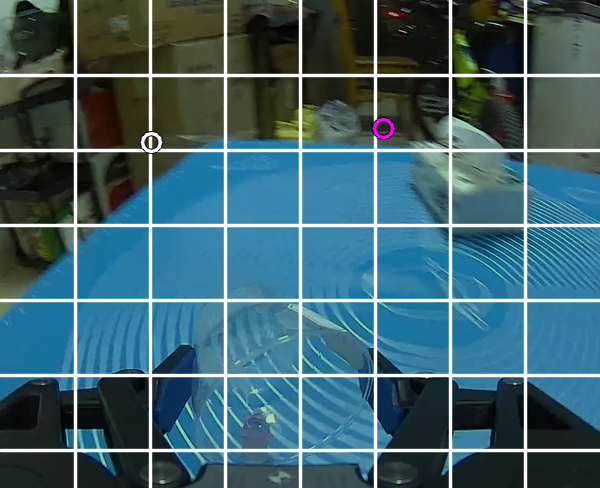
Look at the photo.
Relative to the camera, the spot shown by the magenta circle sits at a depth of two hundred thirty centimetres.
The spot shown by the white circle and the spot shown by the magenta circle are one hundred fifty-eight centimetres apart.
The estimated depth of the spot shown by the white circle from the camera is one hundred eight centimetres.
